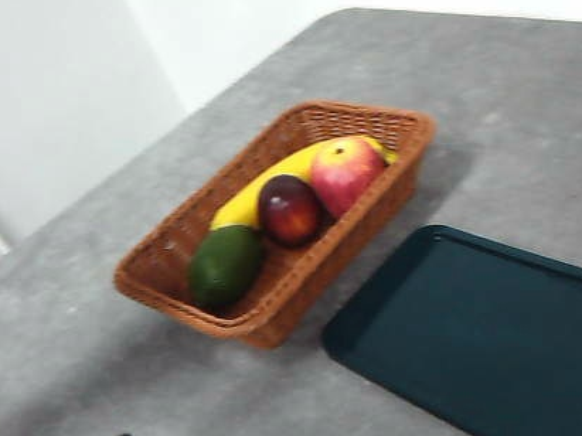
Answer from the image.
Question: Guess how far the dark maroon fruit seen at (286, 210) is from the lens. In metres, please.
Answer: Its depth is about 0.567 metres.

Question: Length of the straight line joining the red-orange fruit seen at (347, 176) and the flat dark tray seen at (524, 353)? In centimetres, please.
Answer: Estimated: 22.5 centimetres.

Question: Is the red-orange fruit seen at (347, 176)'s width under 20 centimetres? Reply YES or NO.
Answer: YES

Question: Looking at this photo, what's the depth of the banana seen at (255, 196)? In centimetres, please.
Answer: 60.8 centimetres or so.

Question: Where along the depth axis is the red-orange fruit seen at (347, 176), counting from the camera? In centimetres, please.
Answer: Maybe 56.6 centimetres.

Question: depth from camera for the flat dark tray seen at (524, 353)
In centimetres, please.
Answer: Around 46.0 centimetres.

